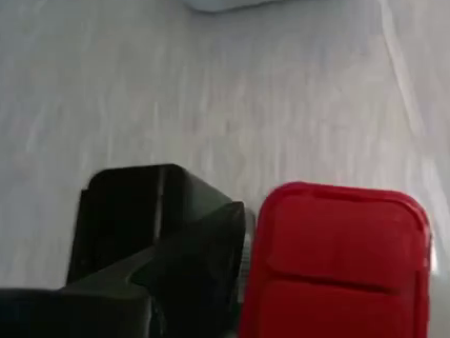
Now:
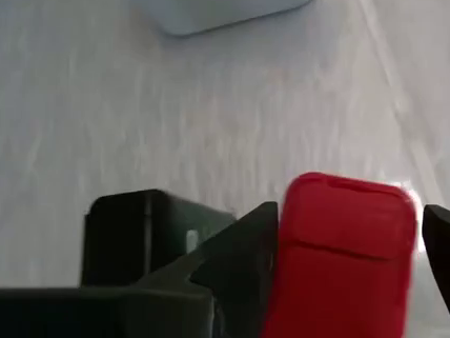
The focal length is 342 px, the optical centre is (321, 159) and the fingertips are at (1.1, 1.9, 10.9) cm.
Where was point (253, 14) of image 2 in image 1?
out of view
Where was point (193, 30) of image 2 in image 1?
[222, 6]
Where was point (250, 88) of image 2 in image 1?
[279, 76]
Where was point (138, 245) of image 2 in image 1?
[148, 231]
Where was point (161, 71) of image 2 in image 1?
[183, 49]
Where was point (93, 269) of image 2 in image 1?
[85, 254]
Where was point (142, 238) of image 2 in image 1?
[152, 223]
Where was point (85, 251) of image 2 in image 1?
[78, 232]
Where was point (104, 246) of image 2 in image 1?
[102, 229]
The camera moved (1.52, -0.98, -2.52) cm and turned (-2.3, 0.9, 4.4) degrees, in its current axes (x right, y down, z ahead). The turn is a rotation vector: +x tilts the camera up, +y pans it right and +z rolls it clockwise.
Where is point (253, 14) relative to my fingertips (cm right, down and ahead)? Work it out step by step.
In image 1: out of view, so can't triangulate
Depth ≈ 23.8 cm
Right of the camera = (x − centre x) × depth ÷ focal length = (253 − 321) × 23.8 ÷ 342 = -4.7 cm
Down from the camera = (y − centre y) × depth ÷ focal length = (14 − 159) × 23.8 ÷ 342 = -10.1 cm
Offset = (right, down, depth) − fingertips = (-4.7, -10.1, 23.8) − (1.1, 1.9, 10.9) = (-5.8, -12.0, 12.9) cm
Is that point where the fingertips would close? no
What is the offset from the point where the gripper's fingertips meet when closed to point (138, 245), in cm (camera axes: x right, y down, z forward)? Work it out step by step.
In image 1: (148, 231)
Lens distortion: small
With the camera's turn undone = (148, 231) rotated by (2.3, -0.9, -4.4) degrees = (148, 231)
Shift in y = 231 − 245 = -14 px
Pixels from centre = 231 − 159 = 72 px
Depth = (focal length × move down − pixels from centre × move ahead) ÷ shift = (342 × (-0.98) − 72 × (-2.52)) ÷ (-14) = (-335.16 − (-181.44)) ÷ (-14) = -153.72 ÷ (-14) = 11.0 cm
Right of the camera = (x − centre x) × depth ÷ focal length = (138 − 321) × 11.0 ÷ 342 = -5.9 cm
Down from the camera = (y − centre y) × depth ÷ focal length = (245 − 159) × 11.0 ÷ 342 = 2.8 cm
Offset = (right, down, depth) − fingertips = (-5.9, 2.8, 11.0) − (1.1, 1.9, 10.9) = (-7.0, 0.9, 0.1) cm
Is that point where the fingertips would close? no
